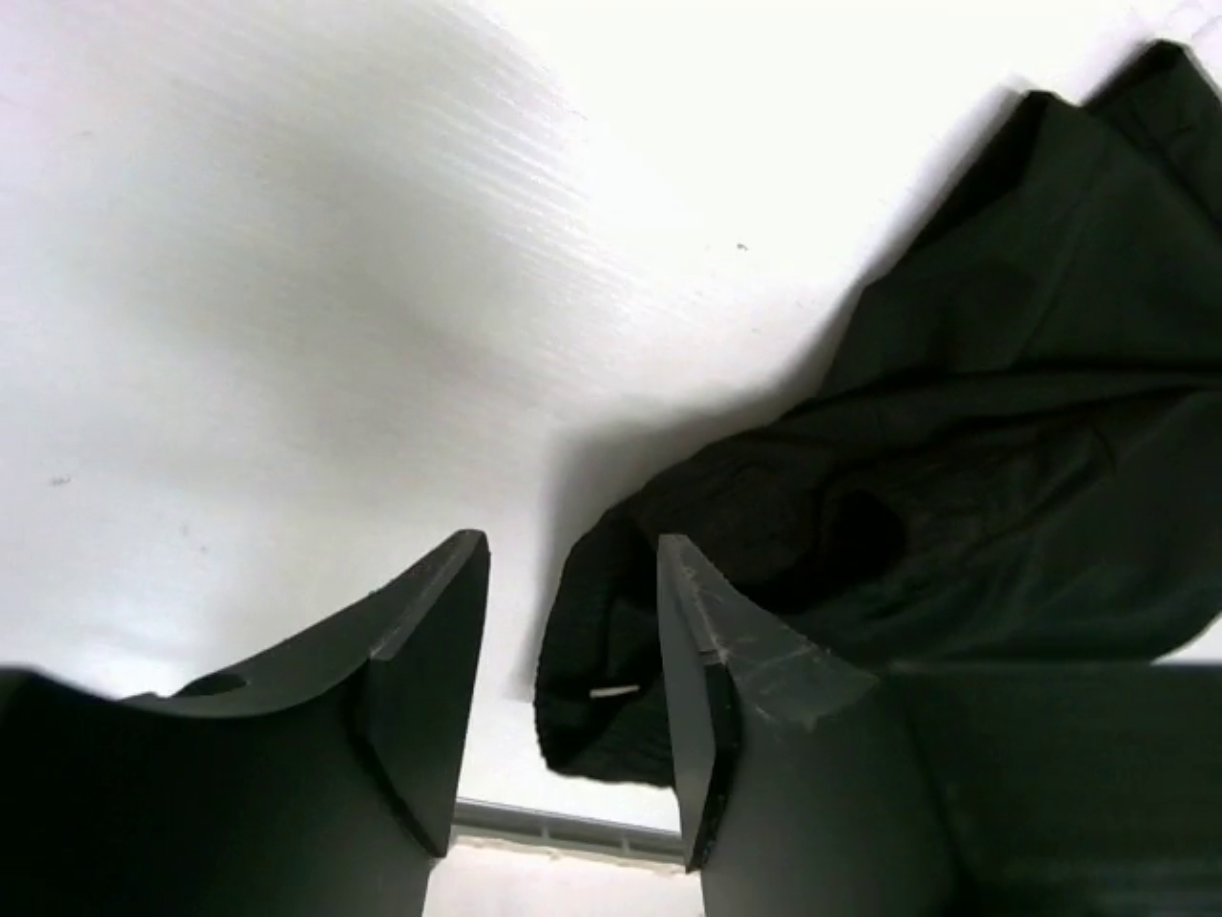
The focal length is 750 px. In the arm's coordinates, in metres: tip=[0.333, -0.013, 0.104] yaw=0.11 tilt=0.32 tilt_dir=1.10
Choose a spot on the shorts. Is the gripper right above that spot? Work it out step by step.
Shorts: at (953, 459)
Spot straight below the gripper: (527, 345)
Gap right in the picture ≈ 0.142 m
Gap up in the picture ≈ -0.049 m
Picture right, in the arm's axes = (cos(yaw), sin(yaw)) = (cos(0.11), sin(0.11)) = (0.994, 0.110)
Picture up, in the arm's axes = (-sin(yaw), cos(yaw)) = (-0.110, 0.994)
Move = gap right * picture right + gap up * picture up = 0.142 * (0.994, 0.110) + (-0.049) * (-0.110, 0.994) = (0.147, -0.033) m
New position = tip + move = (0.333, -0.013) + (0.147, -0.033) = (0.480, -0.046) m
Distance to move = sqrt(0.147^2 + (-0.033)^2) = 0.151 m
Lined up (within 0.02 m)? 0.151 >= 0.02, so no
